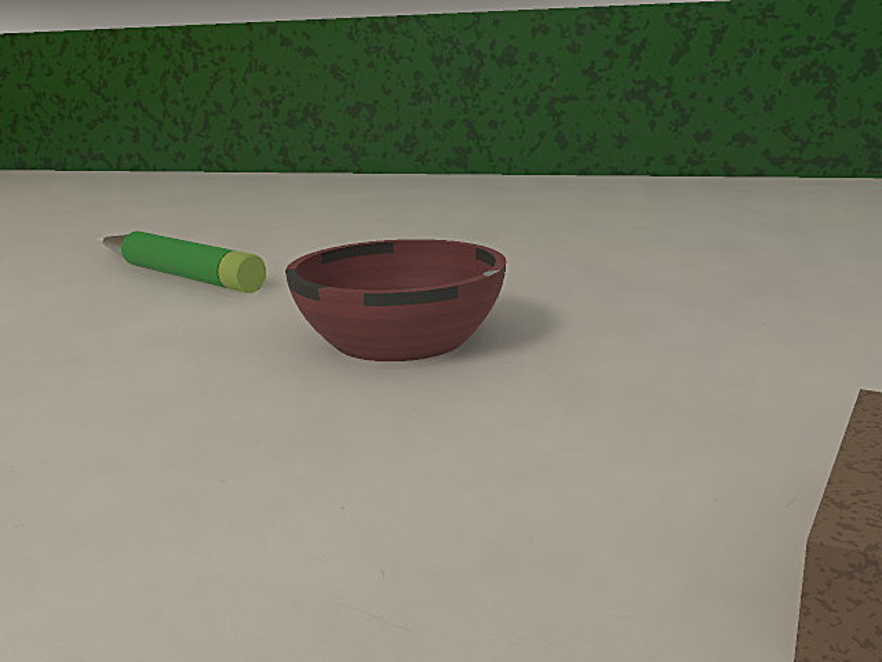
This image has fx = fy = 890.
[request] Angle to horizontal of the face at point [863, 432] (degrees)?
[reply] about 0°
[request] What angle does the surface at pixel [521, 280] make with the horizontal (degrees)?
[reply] about 0°
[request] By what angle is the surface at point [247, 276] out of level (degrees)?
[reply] about 90°
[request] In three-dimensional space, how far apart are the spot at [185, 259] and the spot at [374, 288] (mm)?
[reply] about 119 millimetres
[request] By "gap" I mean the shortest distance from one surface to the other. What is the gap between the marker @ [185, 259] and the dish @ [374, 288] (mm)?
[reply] about 64 millimetres
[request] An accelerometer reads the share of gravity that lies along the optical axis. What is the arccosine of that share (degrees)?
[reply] about 72°
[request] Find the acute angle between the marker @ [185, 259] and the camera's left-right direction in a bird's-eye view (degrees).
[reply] about 41°
